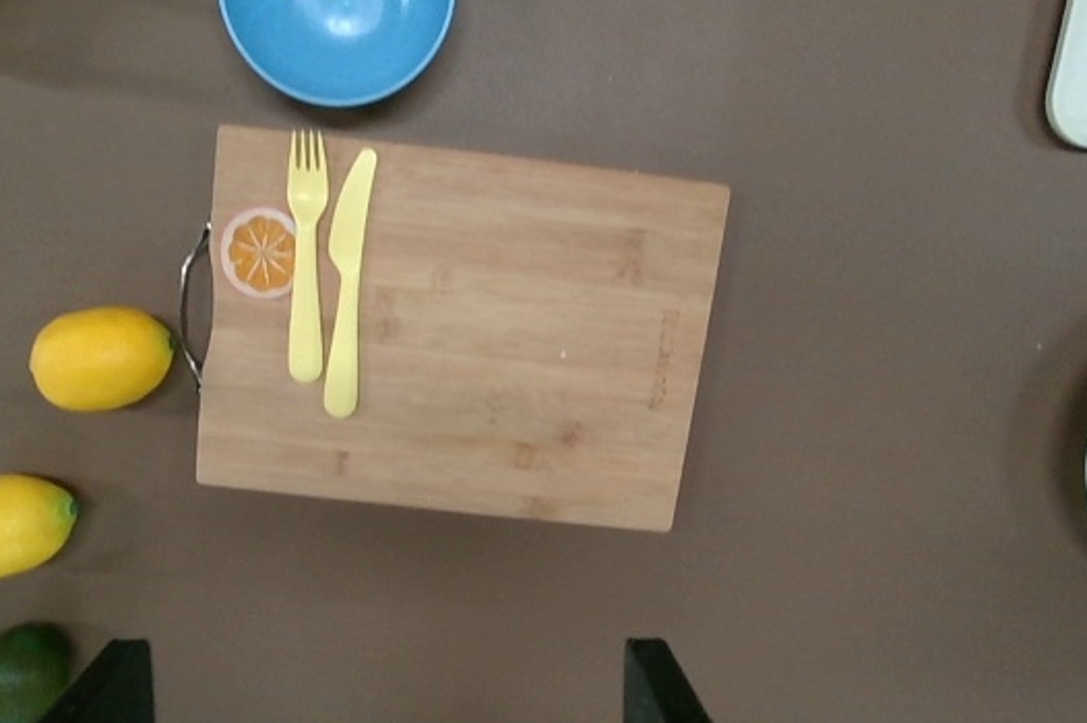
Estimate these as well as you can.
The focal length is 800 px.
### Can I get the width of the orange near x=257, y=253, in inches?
1.8in

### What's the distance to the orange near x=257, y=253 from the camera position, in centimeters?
51.4cm

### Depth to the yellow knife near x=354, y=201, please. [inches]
20.0in

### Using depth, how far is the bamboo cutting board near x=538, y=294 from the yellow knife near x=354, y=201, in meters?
0.133m

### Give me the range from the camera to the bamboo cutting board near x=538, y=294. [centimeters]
52.5cm

